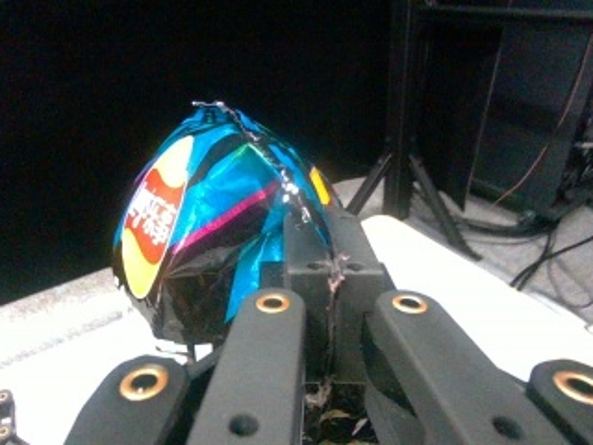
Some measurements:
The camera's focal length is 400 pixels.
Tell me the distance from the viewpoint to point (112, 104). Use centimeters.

98.4 centimeters

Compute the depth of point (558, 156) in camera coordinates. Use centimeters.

131.7 centimeters

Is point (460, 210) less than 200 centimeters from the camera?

Yep

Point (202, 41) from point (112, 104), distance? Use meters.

0.284 meters

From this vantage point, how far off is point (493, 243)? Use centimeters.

148.3 centimeters

